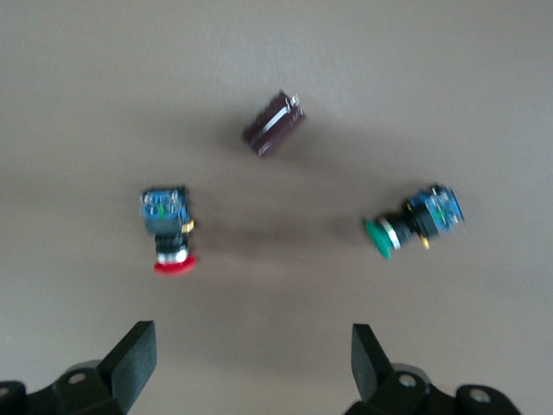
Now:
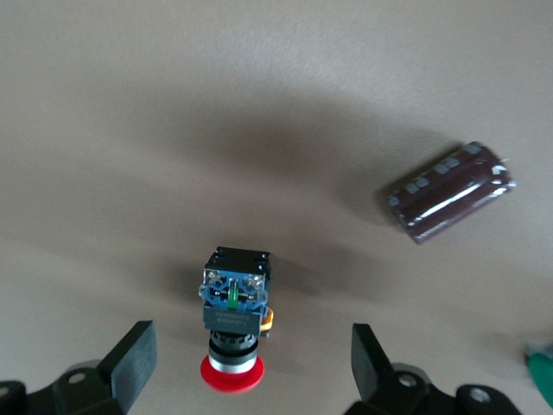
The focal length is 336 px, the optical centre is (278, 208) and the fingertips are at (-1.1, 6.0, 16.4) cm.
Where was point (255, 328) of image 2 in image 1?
[178, 228]
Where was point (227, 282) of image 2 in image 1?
[155, 201]
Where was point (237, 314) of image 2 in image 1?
[165, 220]
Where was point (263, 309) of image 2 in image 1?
[180, 214]
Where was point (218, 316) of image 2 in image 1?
[154, 224]
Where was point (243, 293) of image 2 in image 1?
[166, 206]
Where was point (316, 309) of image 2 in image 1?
[223, 216]
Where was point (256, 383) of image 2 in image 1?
[189, 266]
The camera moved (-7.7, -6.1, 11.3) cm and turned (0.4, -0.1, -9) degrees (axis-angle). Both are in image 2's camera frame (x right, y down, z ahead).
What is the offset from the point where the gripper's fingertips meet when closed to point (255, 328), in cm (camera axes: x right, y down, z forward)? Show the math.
In image 1: (178, 228)
Lens distortion: small
With the camera's turn undone = (178, 228) rotated by (-0.4, 0.1, 9) degrees = (177, 214)
Shift in y = 214 - 328 = -114 px
Pixels from centre = 214 - 208 = 6 px
Depth = (focal length * move down - pixels from centre * move ahead) / shift = (336 * (-6.1) - 6 * 11.3) / (-114) = (-2049.6 - 67.8) / (-114) = -2117.4 / (-114) = 18.6 cm
Right of the camera = (x - centre x) * depth / focal length = (255 - 278) * 18.6 / 336 = -1.3 cm
Down from the camera = (y - centre y) * depth / focal length = (328 - 208) * 18.6 / 336 = 6.6 cm
Offset = (right, down, depth) - fingertips = (-1.3, 6.6, 18.6) - (-1.1, 6.0, 16.4) = (-0.2, 0.6, 2.2) cm
Would the fingertips close on that exact spot? no
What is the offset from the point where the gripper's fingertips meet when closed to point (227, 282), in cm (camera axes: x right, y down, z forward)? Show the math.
In image 1: (155, 201)
Lens distortion: small
With the camera's turn undone = (155, 201) rotated by (-0.4, 0.1, 9) degrees = (158, 184)
Shift in y = 184 - 282 = -98 px
Pixels from centre = 184 - 208 = -24 px
Depth = (focal length * move down - pixels from centre * move ahead) / shift = (336 * (-6.1) - (-24) * 11.3) / (-98) = (-2049.6 - (-271.2)) / (-98) = -1778.4 / (-98) = 18.1 cm
Right of the camera = (x - centre x) * depth / focal length = (227 - 278) * 18.1 / 336 = -2.7 cm
Down from the camera = (y - centre y) * depth / focal length = (282 - 208) * 18.1 / 336 = 4.0 cm
Offset = (right, down, depth) - fingertips = (-2.7, 4.0, 18.1) - (-1.1, 6.0, 16.4) = (-1.6, -2.0, 1.7) cm
Would the fingertips close on that exact spot? no
